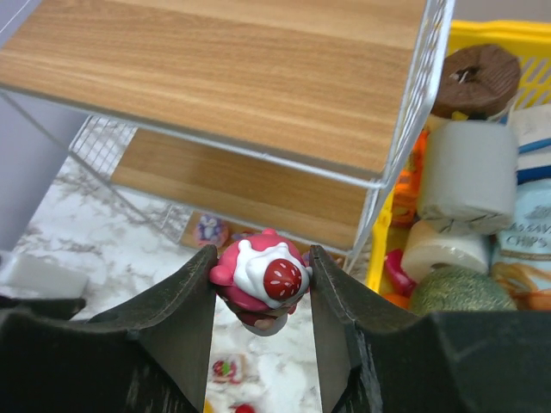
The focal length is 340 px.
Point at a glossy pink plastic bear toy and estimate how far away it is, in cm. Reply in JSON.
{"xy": [261, 275], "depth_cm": 12.1}
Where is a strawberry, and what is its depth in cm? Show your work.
Position in the image: (281, 275)
Edges: (272, 299), (290, 262)
Size in pixels = sqrt((290 - 272)**2 + (299 - 262)**2) = 41 px
True size ~ 1.4 cm
Depth = focal length * true size / size in pixels = 340 * 1.4 / 41 = 11.6 cm
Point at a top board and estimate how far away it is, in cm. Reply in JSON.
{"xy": [291, 79], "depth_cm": 21.3}
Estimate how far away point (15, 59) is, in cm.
24.2
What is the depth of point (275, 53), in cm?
22.2
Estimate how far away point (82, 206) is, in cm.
67.5
